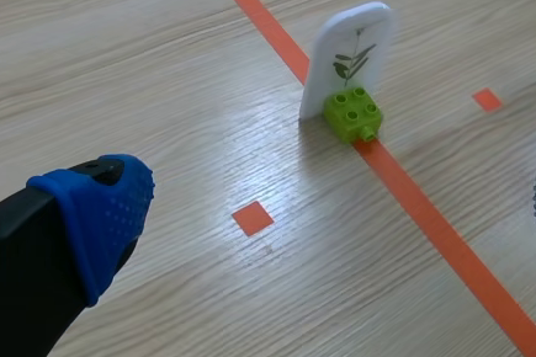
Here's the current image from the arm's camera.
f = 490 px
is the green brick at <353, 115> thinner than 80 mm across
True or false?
true
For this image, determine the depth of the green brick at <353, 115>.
343 mm from the camera.
